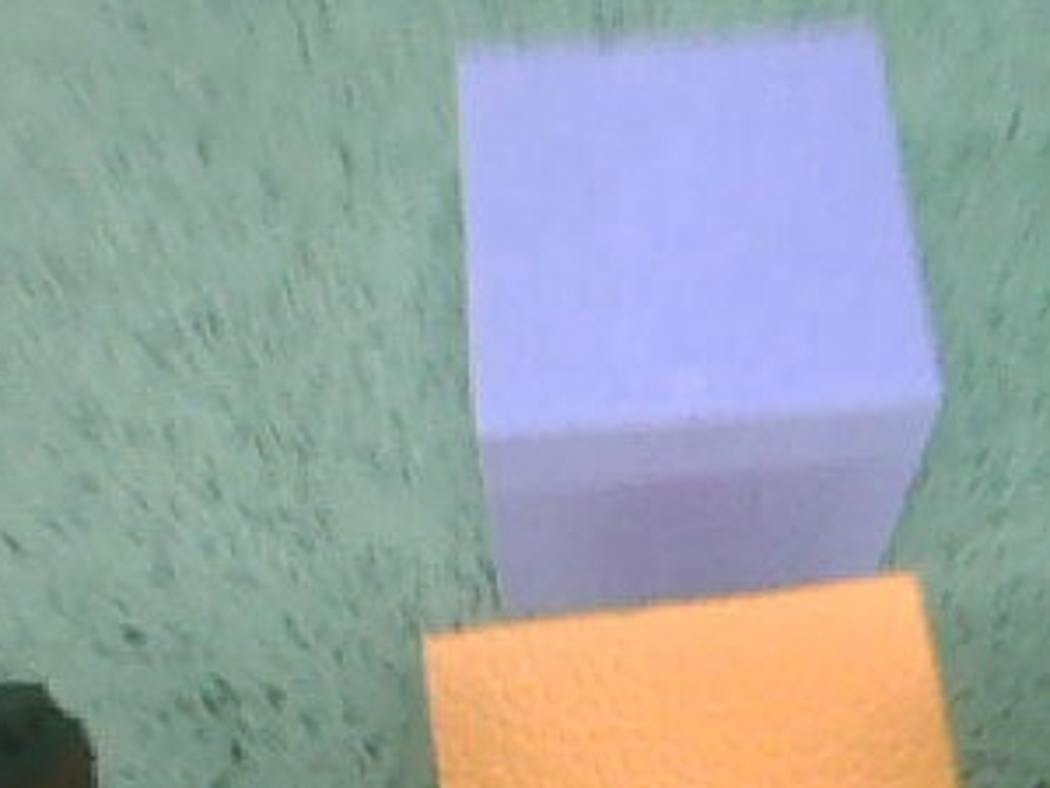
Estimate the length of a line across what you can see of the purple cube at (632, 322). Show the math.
Real size ≈ 6.0 cm
Opposite edges: (469, 334), (926, 301)
Size in the image = √((926 − 469)² + (334 − 301)²) = 458 px
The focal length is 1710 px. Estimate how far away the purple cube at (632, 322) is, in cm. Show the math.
Distance = focal length × real size ÷ size in the image = 1710 × 6.0 ÷ 458 = 22.4 cm
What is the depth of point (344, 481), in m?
0.276
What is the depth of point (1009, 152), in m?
0.312
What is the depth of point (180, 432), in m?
0.279
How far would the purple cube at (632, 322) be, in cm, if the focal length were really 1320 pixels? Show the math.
Distance = focal length × real size ÷ size in the image = 1320 × 6.0 ÷ 458 = 17.3 cm
